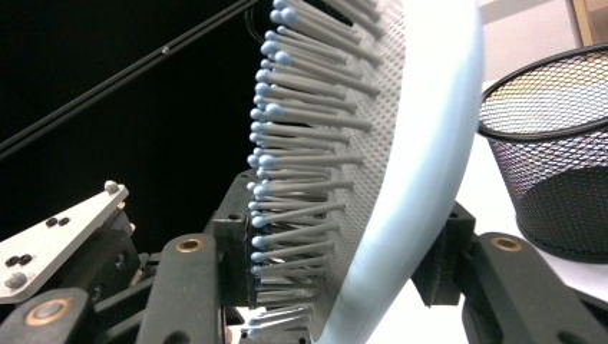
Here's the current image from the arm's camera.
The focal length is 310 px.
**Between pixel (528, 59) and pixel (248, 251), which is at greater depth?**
pixel (528, 59)

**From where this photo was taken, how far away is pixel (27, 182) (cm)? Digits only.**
100.5

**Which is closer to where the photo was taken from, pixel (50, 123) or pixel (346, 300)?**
pixel (346, 300)

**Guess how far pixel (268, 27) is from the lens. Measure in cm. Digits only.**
140.6

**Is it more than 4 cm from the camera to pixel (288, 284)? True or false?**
true

